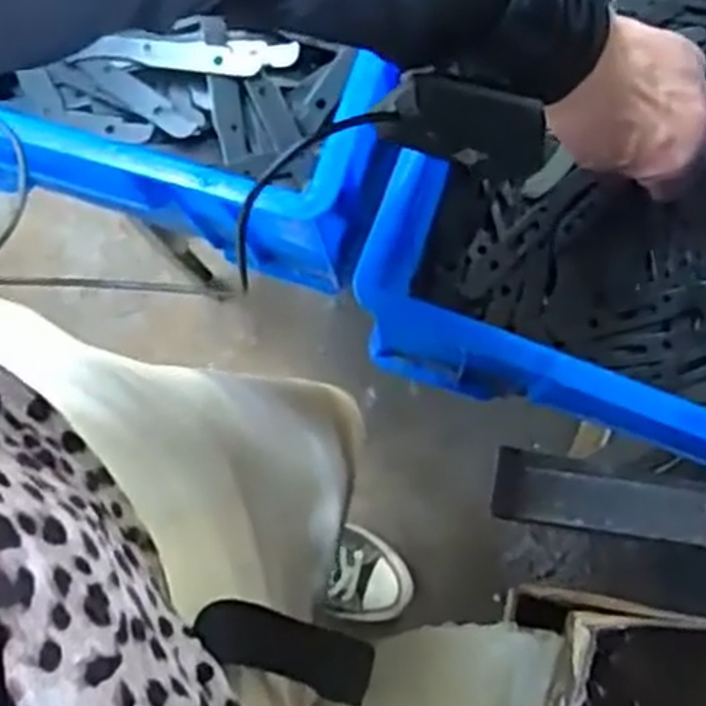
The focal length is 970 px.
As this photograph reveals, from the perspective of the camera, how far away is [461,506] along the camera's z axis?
1167mm

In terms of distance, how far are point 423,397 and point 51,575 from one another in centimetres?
105.1

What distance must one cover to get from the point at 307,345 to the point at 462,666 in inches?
32.30

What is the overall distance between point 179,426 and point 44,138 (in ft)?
0.599

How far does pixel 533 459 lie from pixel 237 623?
0.754 feet

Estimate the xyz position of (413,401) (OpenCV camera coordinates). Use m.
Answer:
(0.079, 0.060, 1.238)

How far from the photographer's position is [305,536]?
539 millimetres

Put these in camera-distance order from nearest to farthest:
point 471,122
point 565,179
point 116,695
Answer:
point 116,695
point 471,122
point 565,179

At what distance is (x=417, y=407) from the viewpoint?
48.59 inches

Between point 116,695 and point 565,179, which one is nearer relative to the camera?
point 116,695

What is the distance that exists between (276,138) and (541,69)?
0.230 m

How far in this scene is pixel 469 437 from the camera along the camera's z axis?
1.198 m

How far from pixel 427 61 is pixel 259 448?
0.216 m

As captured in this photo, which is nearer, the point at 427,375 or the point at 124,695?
the point at 124,695

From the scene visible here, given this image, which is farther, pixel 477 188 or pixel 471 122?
pixel 477 188

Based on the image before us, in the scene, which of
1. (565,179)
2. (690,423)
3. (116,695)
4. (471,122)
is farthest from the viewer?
(565,179)

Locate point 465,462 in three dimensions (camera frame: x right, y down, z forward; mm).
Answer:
(139, 132, 1188)

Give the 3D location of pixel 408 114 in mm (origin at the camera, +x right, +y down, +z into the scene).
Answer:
(21, -89, 353)

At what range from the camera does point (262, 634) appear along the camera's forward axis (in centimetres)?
34.3

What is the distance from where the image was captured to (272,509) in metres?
0.479

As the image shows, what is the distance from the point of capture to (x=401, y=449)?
1223mm

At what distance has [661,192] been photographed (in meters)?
0.501

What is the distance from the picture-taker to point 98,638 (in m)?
0.196
